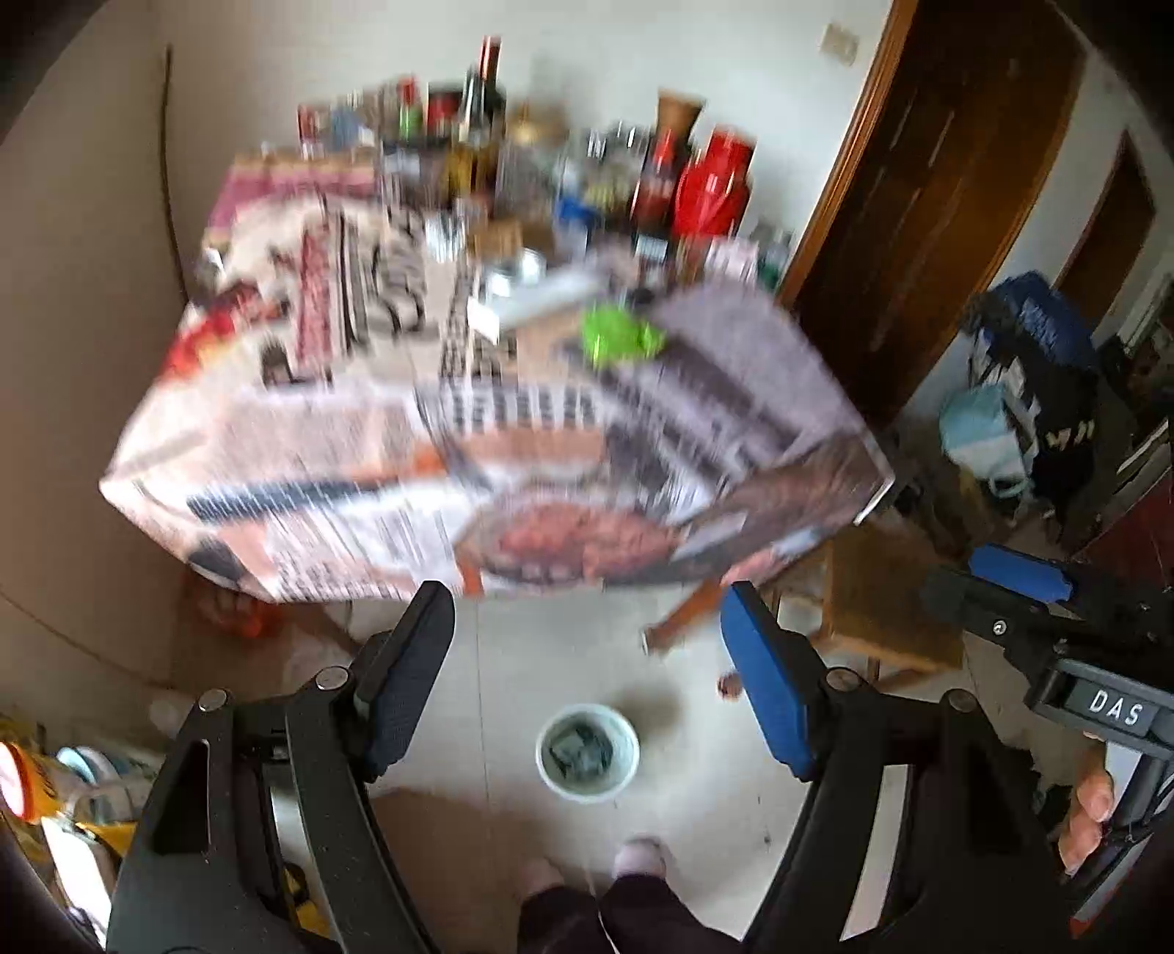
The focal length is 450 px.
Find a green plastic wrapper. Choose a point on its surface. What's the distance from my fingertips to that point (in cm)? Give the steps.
Where the fingertips would meet: pixel (586, 590), depth ~ 13.1 cm
Green plastic wrapper: pixel (613, 332), depth ~ 40.1 cm
Forward = object depth - fingertip depth = 40.1 - 13.1 = 27.0 cm
Right of the fingertips ~ 2.4 cm
Down from the fingertips ~ -16.4 cm
Total distance = sqrt(forward**2 + right**2 + down**2) = sqrt(27.0**2 + 2.4**2 + (-16.4)**2) = 31.7 cm
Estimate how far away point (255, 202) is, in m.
0.417
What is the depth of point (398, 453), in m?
0.311
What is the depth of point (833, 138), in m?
0.698
